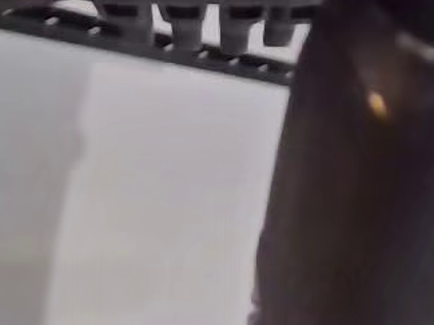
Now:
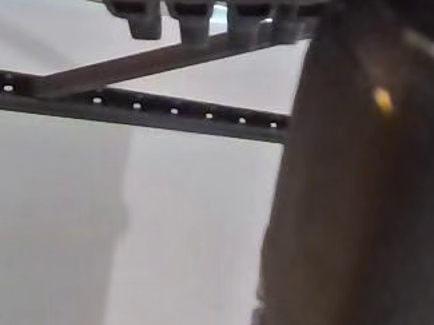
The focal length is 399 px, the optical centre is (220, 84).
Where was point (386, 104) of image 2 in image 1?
on the gripper
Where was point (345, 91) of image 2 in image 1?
on the gripper
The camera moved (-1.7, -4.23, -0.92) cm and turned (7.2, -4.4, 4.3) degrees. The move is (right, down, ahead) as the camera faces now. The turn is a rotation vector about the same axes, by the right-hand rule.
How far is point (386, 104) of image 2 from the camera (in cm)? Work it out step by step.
In image 1: it moves with the camera, so can't triangulate
Depth by eye: about 4.7 cm
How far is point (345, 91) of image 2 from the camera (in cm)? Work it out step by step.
In image 1: it moves with the camera, so can't triangulate
Depth by eye: about 5.3 cm
